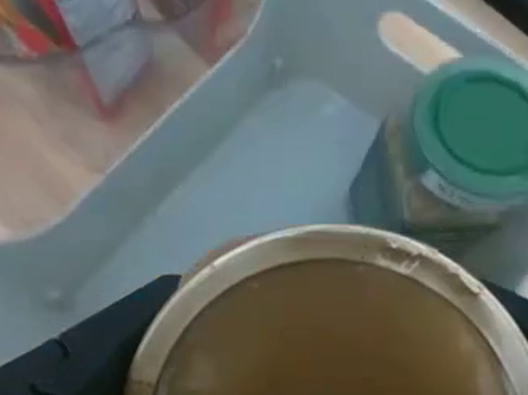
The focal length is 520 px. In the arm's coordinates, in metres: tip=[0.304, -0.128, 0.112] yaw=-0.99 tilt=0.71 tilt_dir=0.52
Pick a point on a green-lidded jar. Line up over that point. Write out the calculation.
Green-lidded jar: pixel (464, 157)
Going straight down, the gripper lands at: (331, 295)
Error right in the image ≈ 0.042 m
Error up in the image ≈ 0.044 m
Image right, in the arm's axes = (cos(yaw), sin(yaw)) = (cos(-0.99), sin(-0.99)) = (0.549, -0.836)
Image up, in the arm's axes = (-sin(yaw), cos(yaw)) = (0.836, 0.549)
Move = error right × image right + error up × image up = 0.042 × (0.549, -0.836) + 0.044 × (0.836, 0.549) = (0.060, -0.011) m
Target = tip + move = (0.304, -0.128) + (0.060, -0.011) = (0.364, -0.139) m
Distance to move = √(0.060² + (-0.011)²) = 0.061 m
Lined up before the move (within 0.02 m)? 0.061 ≥ 0.02, so no
